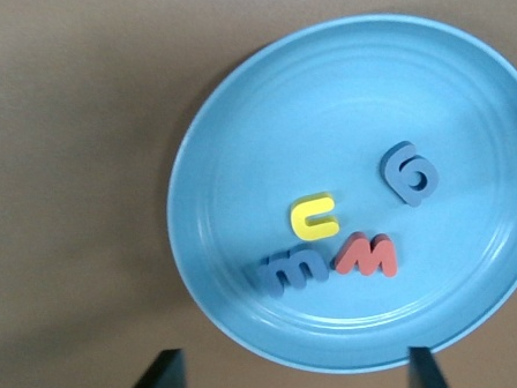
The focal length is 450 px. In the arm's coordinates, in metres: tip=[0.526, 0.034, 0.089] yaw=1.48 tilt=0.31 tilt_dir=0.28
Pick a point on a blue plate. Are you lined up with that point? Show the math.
Blue plate: at (485, 126)
Where the gripper would land: (286, 243)
Offset right in the image ~ 0.105 m
Offset up in the image ~ 0.062 m
Image right, in the arm's axes = (cos(yaw), sin(yaw)) = (cos(1.48), sin(1.48)) = (0.091, 0.996)
Image up, in the arm's axes = (-sin(yaw), cos(yaw)) = (-0.996, 0.091)
Move = offset right * image right + offset up * image up = 0.105 * (0.091, 0.996) + 0.062 * (-0.996, 0.091) = (-0.052, 0.110) m
Target = tip + move = (0.526, 0.034) + (-0.052, 0.110) = (0.474, 0.144) m
Distance to move = sqrt((-0.052)**2 + 0.110**2) = 0.122 m
Lined up (within 0.02 m)? 0.122 >= 0.02, so no
